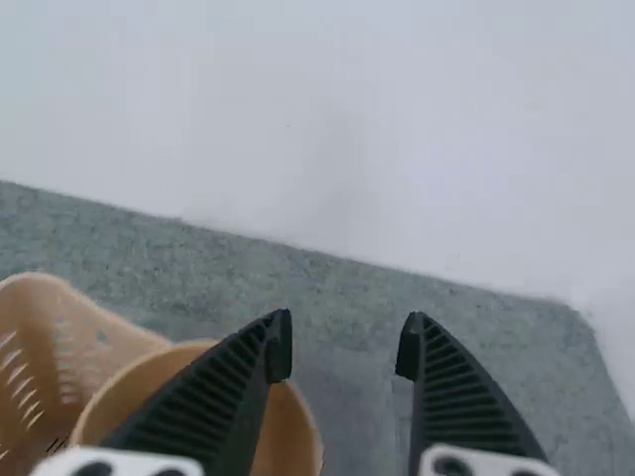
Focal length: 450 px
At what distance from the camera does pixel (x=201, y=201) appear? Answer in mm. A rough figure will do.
430
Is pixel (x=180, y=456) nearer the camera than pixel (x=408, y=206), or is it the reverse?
pixel (x=180, y=456)
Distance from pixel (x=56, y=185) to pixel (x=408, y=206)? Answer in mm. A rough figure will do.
329
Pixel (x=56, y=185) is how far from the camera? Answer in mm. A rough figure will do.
408
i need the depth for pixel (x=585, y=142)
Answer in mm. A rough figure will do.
388
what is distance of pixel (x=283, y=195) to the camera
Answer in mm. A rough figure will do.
428
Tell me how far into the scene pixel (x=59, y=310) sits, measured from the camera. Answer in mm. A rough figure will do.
200
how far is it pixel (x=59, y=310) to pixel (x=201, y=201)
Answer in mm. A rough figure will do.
240
